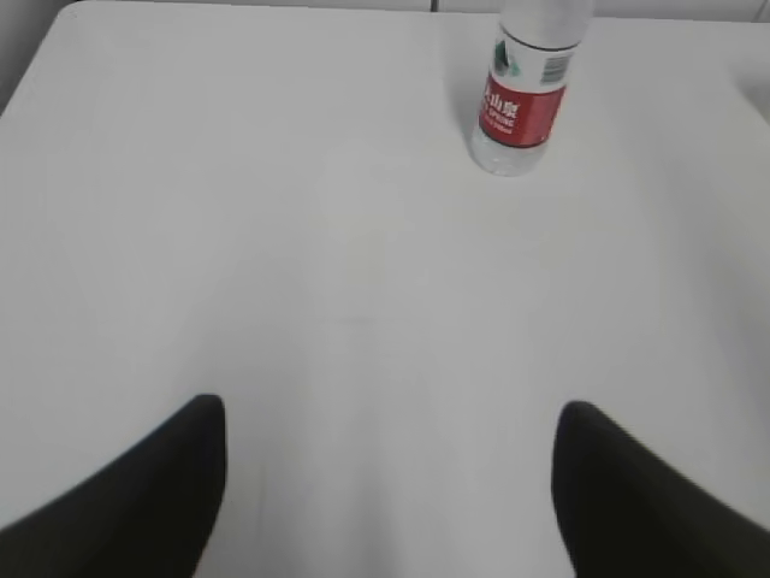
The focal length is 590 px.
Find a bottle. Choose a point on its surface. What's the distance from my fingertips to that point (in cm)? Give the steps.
Where the fingertips would meet: at (396, 424), depth ≈ 12.0 cm
Bottle: at (542, 33), depth ≈ 40.4 cm
Forward = object depth - fingertip depth = 40.4 - 12.0 = 28.4 cm
Right of the fingertips ≈ 10.4 cm
Down from the fingertips ≈ -19.1 cm
Straight-line distance = sqrt(forward^2 + right^2 + down^2) = sqrt(28.4^2 + 10.4^2 + (-19.1)^2) = 35.8 cm
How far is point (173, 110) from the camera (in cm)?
52.7
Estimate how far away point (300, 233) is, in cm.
44.3
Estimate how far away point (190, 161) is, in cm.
48.6
